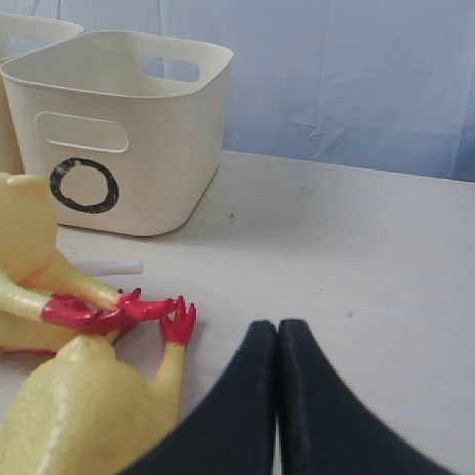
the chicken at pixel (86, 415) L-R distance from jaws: left by 8.6 centimeters
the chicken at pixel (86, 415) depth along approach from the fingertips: 8.5 centimeters
